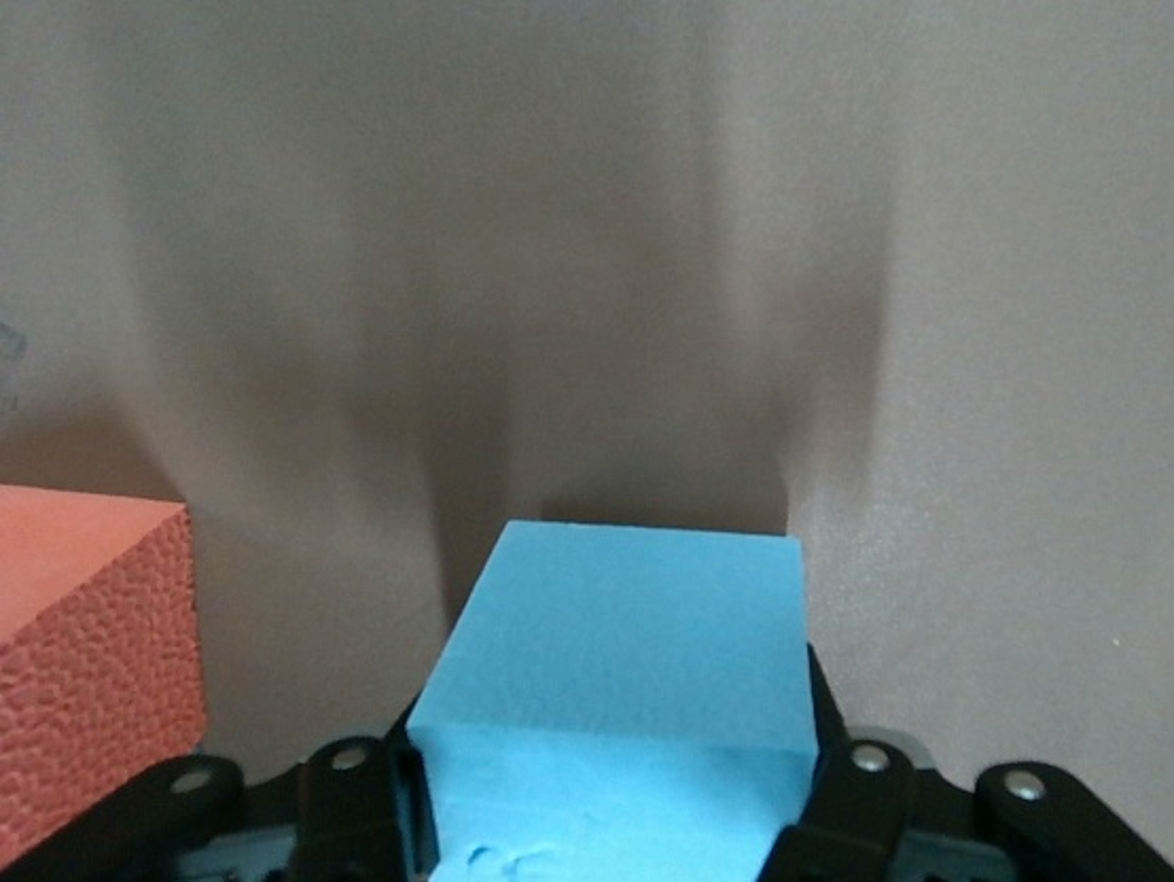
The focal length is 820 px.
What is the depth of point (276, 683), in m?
0.187
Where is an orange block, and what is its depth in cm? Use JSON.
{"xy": [100, 673], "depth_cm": 15.1}
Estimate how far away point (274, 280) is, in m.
0.160
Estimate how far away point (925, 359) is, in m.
0.163
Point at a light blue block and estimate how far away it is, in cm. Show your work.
Position in the image: (615, 715)
Opposite edges: (414, 711), (810, 711)
Size in the image = 810 - 414 = 396 px
Actual size ≈ 5.6 cm
Distance = focal length × actual size / size in the image = 820 × 5.6 / 396 = 11.6 cm
